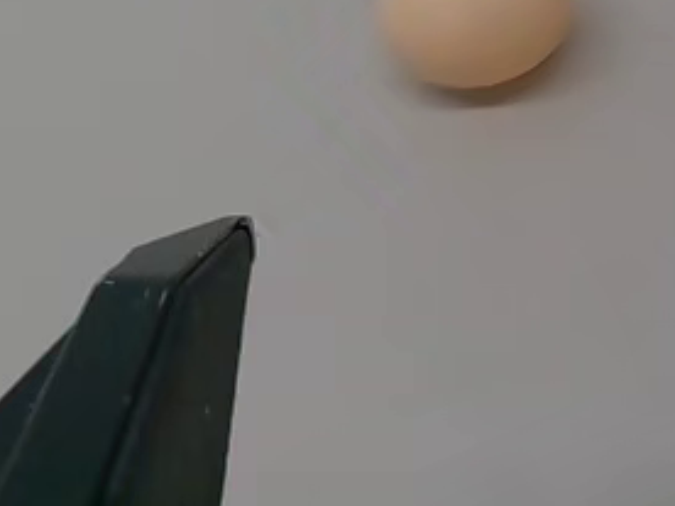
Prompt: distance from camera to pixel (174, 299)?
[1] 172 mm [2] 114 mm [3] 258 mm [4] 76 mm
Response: 4

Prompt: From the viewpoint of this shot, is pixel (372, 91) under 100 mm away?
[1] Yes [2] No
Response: 2

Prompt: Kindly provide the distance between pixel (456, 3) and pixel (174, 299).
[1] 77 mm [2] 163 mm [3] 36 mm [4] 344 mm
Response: 2

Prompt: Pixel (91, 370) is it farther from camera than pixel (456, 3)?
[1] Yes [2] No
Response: 2

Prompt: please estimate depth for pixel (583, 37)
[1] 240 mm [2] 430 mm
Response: 1

